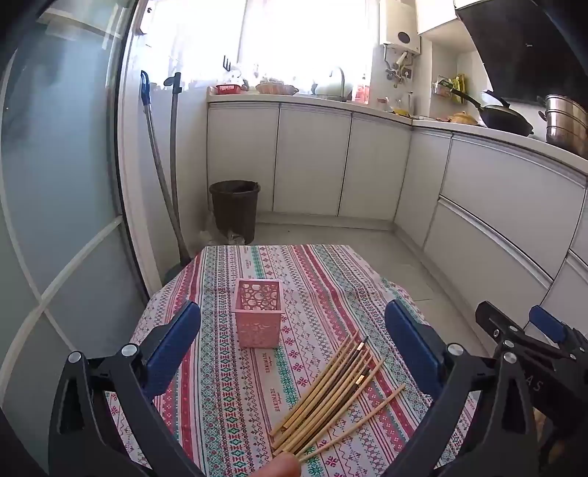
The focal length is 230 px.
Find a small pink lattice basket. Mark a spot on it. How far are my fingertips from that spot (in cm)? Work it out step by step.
Where the fingertips would meet: pixel (293, 298), depth ≈ 13.1 cm
Small pink lattice basket: pixel (258, 302), depth ≈ 37.9 cm
Forward = object depth − fingertip depth = 37.9 − 13.1 = 24.8 cm
Right of the fingertips ≈ -6.1 cm
Down from the fingertips ≈ 7.3 cm
Distance = √(forward² + right² + down²) = √(24.8² + (-6.1)² + 7.3²) = 26.6 cm
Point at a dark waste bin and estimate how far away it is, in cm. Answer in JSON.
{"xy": [233, 197], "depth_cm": 100.0}
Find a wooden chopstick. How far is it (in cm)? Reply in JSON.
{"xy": [370, 414], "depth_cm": 24.4}
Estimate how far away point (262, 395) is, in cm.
27.7
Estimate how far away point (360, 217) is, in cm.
140.5
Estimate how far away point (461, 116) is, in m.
1.002
